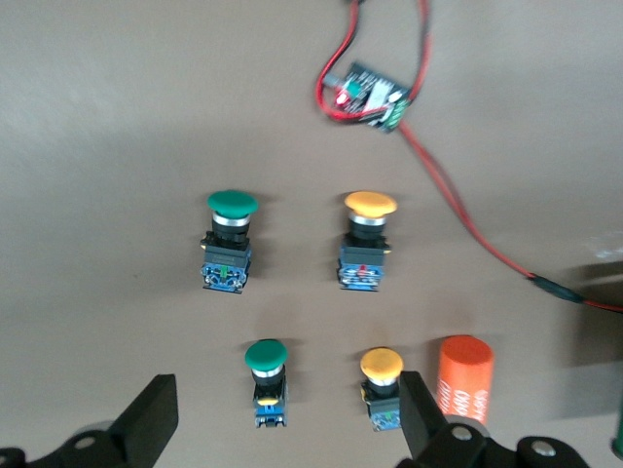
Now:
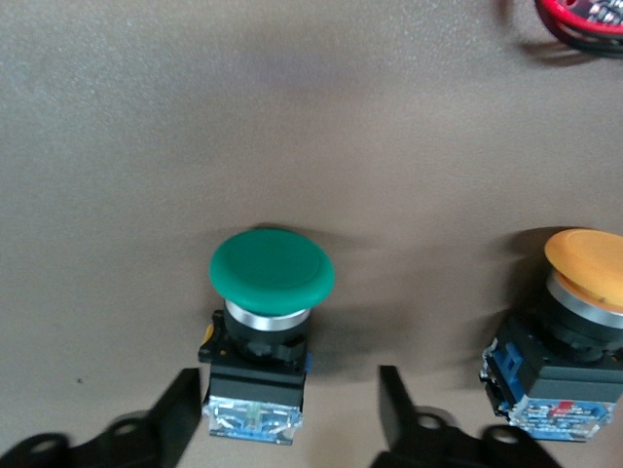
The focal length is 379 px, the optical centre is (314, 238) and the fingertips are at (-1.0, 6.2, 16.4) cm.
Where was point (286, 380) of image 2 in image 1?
[239, 254]
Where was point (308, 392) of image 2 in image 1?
[251, 282]
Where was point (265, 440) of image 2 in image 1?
[229, 290]
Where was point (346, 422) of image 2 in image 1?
[273, 303]
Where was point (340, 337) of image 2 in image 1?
[266, 254]
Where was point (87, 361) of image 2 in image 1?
[140, 264]
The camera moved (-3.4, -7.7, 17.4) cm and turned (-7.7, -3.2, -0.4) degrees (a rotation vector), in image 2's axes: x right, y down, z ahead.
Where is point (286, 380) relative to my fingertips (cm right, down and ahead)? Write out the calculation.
In image 1: (239, 254)
Lens distortion: small
With the camera's turn undone = (239, 254) rotated by (7.7, 3.2, 0.4) degrees = (261, 203)
Parallax in y = 203 - 380 = -177 px
Pixels from centre = 203 - 238 = -35 px
Depth = (focal length * move down - pixels from centre * move ahead) / parallax = (379 * (-7.7) - (-35) * 17.4) / (-177) = (-2918.3 - (-609)) / (-177) = -2309.3 / (-177) = 13.0 cm
Right of the camera = (x - centre x) * depth / focal length = (286 - 314) * 13.0 / 379 = -1.0 cm
Down from the camera = (y - centre y) * depth / focal length = (380 - 238) * 13.0 / 379 = 4.9 cm
Offset = (right, down, depth) - fingertips = (-1.0, 4.9, 13.0) - (-1.0, 6.2, 16.4) = (0.0, -1.3, -3.4) cm
Between the fingers? maybe
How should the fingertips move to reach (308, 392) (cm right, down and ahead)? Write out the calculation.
In image 1: (251, 282)
Lens distortion: small
With the camera's turn undone = (251, 282) rotated by (7.7, 3.2, 0.4) degrees = (273, 230)
Parallax in y = 230 - 392 = -162 px
Pixels from centre = 230 - 238 = -8 px
Depth = (focal length * move down - pixels from centre * move ahead) / parallax = (379 * (-7.7) - (-8) * 17.4) / (-162) = (-2918.3 - (-139.2)) / (-162) = -2779.1 / (-162) = 17.2 cm
Right of the camera = (x - centre x) * depth / focal length = (308 - 314) * 17.2 / 379 = -0.3 cm
Down from the camera = (y - centre y) * depth / focal length = (392 - 238) * 17.2 / 379 = 7.0 cm
Offset = (right, down, depth) - fingertips = (-0.3, 7.0, 17.2) - (-1.0, 6.2, 16.4) = (0.7, 0.8, 0.8) cm
Between the fingers? maybe
